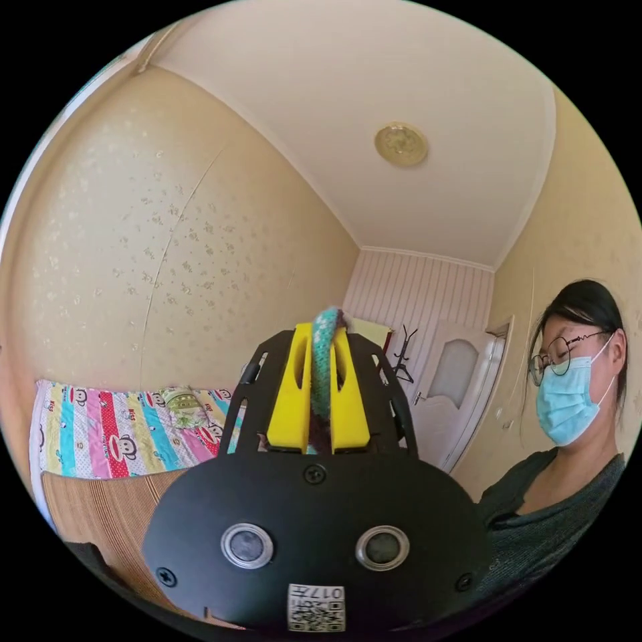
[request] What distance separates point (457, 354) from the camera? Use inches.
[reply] 84.4 inches.
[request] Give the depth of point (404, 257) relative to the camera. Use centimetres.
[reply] Point (404, 257) sits about 265.5 centimetres away.
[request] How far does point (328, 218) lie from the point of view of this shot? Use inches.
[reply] 85.7 inches or so.
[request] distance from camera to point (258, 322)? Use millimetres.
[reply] Roughly 1745 millimetres from the viewpoint.
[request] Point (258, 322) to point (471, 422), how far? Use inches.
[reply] It's about 114.0 inches.
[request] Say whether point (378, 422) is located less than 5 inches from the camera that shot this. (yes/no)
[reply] Yes
